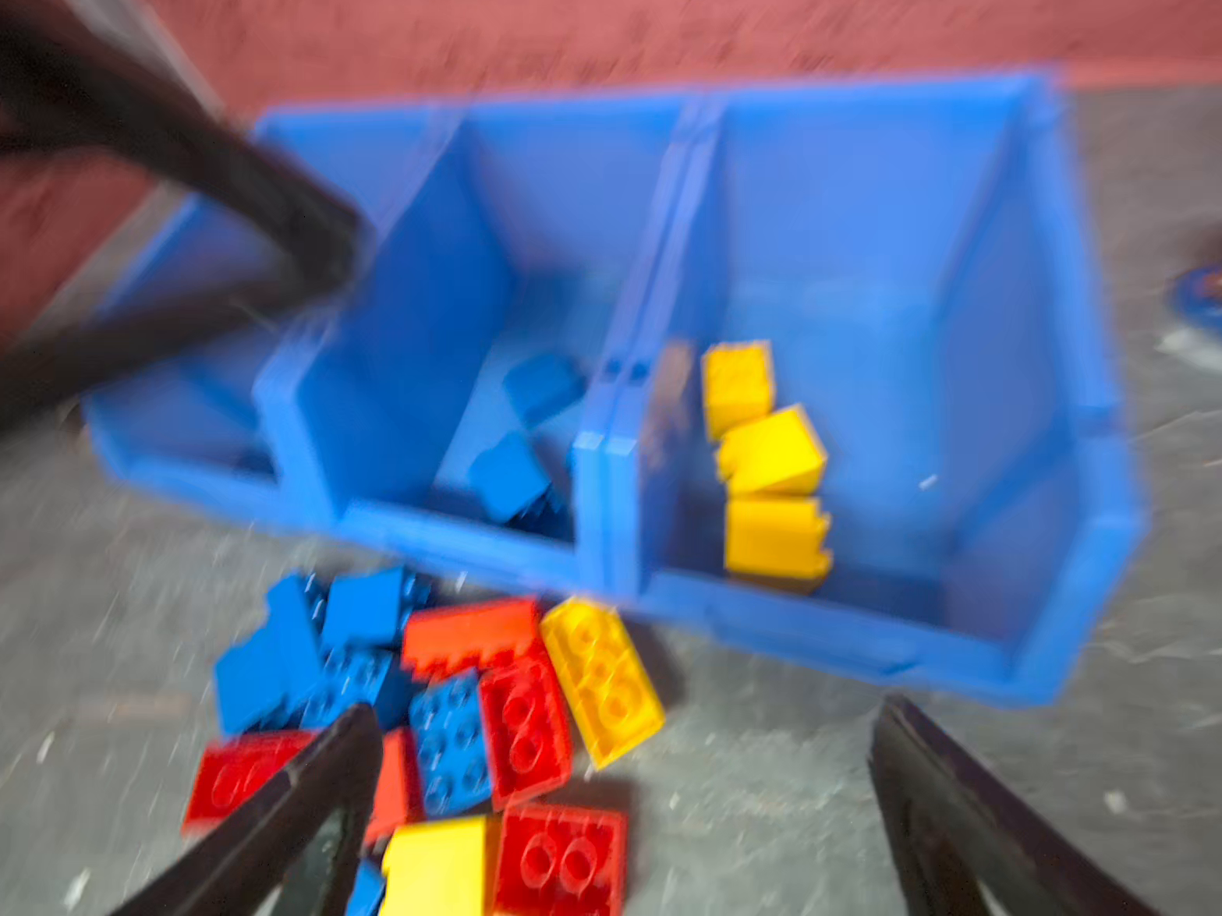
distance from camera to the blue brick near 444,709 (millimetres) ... 240
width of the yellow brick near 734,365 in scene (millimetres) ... 35
